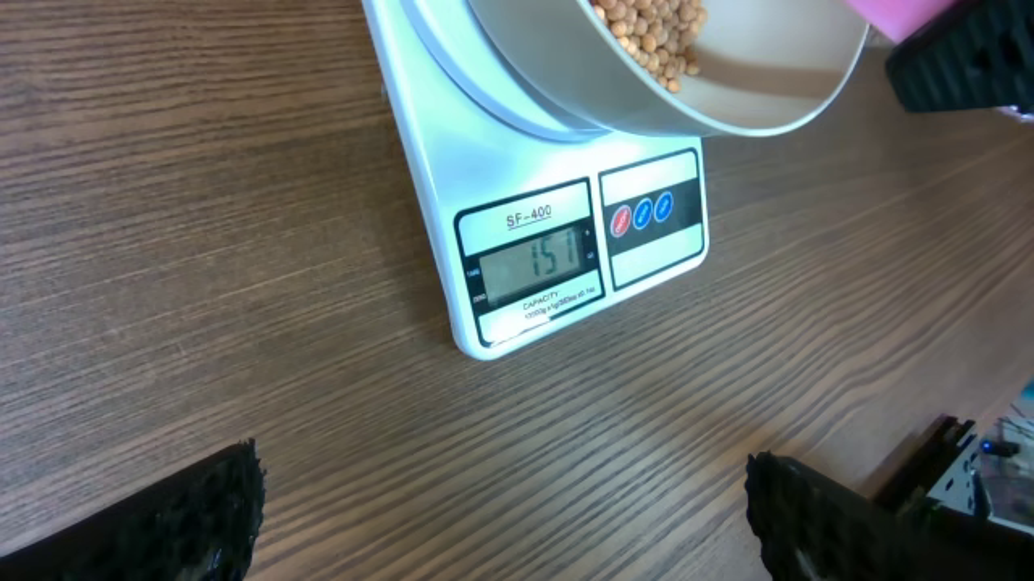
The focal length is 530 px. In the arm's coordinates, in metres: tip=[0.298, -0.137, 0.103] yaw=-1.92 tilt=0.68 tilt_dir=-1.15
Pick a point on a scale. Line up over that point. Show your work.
Scale: at (559, 242)
Where the gripper would land: (358, 379)
Error right in the picture: about 0.077 m
Error up in the picture: about 0.055 m
Picture right, in the arm's axes = (cos(yaw), sin(yaw)) = (cos(-1.92), sin(-1.92)) = (-0.342, -0.940)
Picture up, in the arm's axes = (-sin(yaw), cos(yaw)) = (0.940, -0.342)
Move = error right * picture right + error up * picture up = 0.077 * (-0.342, -0.940) + 0.055 * (0.940, -0.342) = (0.025, -0.091) m
Target = tip + move = (0.298, -0.137) + (0.025, -0.091) = (0.323, -0.228) m
Distance to move = sqrt(0.025^2 + (-0.091)^2) = 0.094 m
Lined up before moving (within 0.02 m)? 0.094 >= 0.02, so no
